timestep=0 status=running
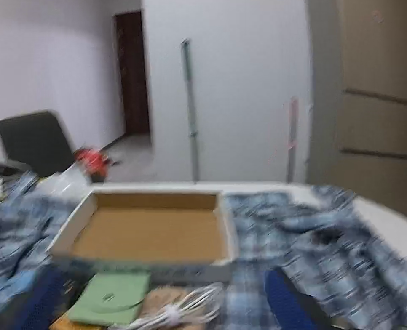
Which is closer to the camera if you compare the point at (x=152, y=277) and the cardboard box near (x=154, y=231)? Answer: point at (x=152, y=277)
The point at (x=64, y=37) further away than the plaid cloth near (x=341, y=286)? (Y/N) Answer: Y
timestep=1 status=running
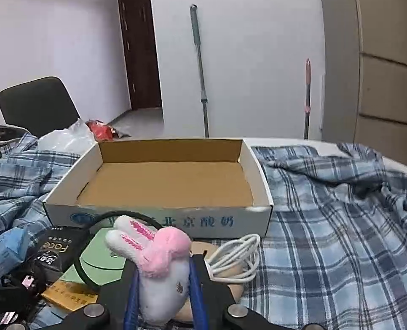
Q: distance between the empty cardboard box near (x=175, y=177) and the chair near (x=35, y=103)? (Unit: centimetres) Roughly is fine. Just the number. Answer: 85
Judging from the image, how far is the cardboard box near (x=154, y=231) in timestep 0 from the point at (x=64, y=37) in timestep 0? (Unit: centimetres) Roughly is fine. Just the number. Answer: 292
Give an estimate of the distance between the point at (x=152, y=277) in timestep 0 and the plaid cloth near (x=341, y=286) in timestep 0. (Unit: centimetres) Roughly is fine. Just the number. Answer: 25
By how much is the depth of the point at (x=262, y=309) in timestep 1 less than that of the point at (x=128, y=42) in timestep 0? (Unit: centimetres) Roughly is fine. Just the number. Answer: 359
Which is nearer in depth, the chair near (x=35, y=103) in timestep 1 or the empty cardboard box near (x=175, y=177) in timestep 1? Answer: empty cardboard box
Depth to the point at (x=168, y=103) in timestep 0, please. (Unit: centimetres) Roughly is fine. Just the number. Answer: 147
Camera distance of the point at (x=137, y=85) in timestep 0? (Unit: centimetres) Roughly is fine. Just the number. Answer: 399
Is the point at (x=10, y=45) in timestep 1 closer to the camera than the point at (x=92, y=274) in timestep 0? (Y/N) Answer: N
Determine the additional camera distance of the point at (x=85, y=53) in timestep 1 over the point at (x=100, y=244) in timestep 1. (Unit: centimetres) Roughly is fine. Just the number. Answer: 252
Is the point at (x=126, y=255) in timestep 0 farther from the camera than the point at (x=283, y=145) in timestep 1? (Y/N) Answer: N
